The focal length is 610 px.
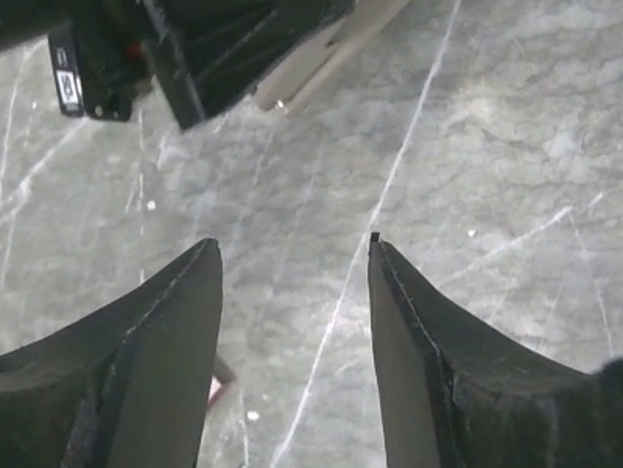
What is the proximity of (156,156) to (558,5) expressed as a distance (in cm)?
24.6

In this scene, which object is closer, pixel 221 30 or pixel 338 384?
pixel 221 30

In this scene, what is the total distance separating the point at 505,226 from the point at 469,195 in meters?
0.022

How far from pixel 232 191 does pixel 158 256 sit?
0.238ft

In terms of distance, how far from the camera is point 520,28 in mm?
275

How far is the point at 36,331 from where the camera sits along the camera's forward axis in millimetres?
455

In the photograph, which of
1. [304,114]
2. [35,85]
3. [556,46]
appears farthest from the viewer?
[35,85]

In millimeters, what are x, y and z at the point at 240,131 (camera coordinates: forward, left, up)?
(352, 41, 59)

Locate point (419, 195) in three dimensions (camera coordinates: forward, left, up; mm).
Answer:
(308, -54, 20)

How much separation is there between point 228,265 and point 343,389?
0.318ft

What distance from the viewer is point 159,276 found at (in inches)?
4.56

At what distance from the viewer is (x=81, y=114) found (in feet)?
1.212

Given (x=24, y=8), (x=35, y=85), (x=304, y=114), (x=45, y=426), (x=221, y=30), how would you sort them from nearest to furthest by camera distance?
(x=45, y=426) < (x=24, y=8) < (x=221, y=30) < (x=304, y=114) < (x=35, y=85)

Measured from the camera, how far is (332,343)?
341mm

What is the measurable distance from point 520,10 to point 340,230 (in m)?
0.142

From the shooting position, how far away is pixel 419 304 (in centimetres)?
10.2

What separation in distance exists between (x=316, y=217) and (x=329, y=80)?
74mm

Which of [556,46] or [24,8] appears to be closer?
[24,8]

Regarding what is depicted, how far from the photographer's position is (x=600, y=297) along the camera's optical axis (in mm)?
275

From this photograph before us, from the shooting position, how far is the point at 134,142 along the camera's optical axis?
0.391 metres

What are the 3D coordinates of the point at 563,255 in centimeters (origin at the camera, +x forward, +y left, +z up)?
(28.0, -11.5, -0.9)

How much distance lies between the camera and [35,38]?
0.200 m

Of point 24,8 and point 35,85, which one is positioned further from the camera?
point 35,85
